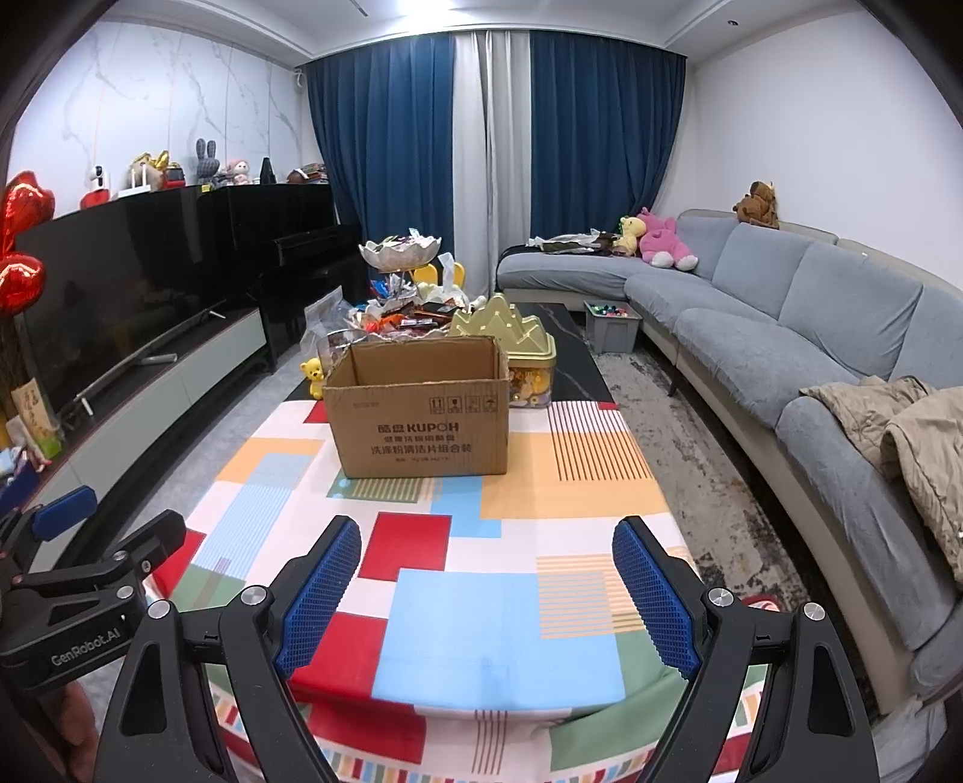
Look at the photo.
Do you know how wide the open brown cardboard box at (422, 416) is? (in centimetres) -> I'd put it at 23.0 cm.
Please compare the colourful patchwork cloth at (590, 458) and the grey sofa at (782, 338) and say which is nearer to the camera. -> Should be the colourful patchwork cloth.
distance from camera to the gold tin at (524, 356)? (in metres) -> I'd estimate 0.613 m.
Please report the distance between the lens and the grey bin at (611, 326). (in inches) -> Estimated at 71.1 in.
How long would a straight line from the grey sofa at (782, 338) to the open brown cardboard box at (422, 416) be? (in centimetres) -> Close to 130.2 cm.
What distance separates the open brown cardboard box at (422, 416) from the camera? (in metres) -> 0.450 m or so.
